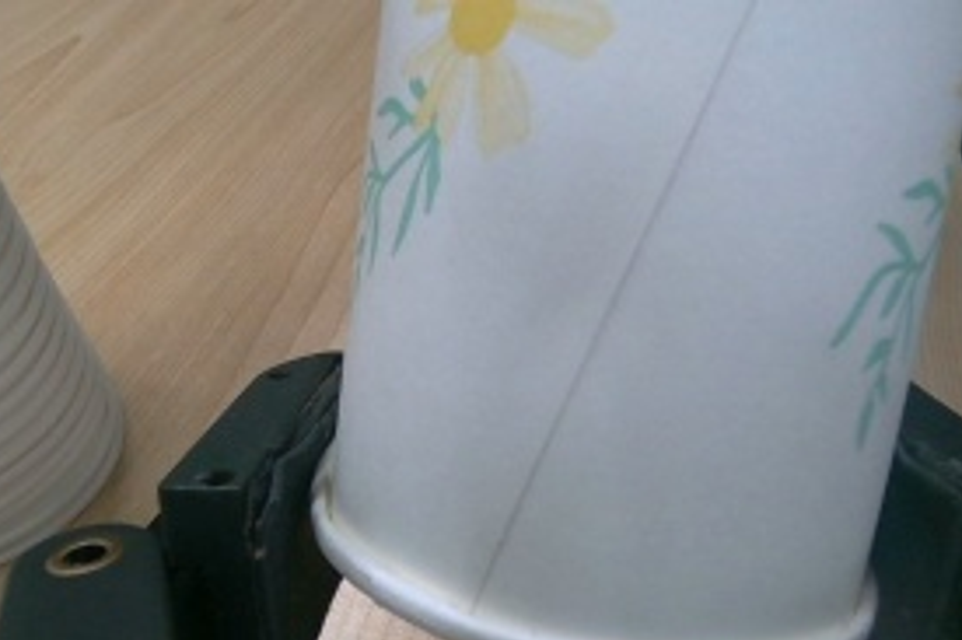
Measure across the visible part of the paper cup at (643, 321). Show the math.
Actual size ≈ 3.9 cm
Edges: (360, 281), (910, 360)
Size in pixels = sqrt((910 - 360)^2 + (360 - 281)^2) = 556 px
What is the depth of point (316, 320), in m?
0.23
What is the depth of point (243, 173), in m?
0.28
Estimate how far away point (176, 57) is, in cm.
32.5
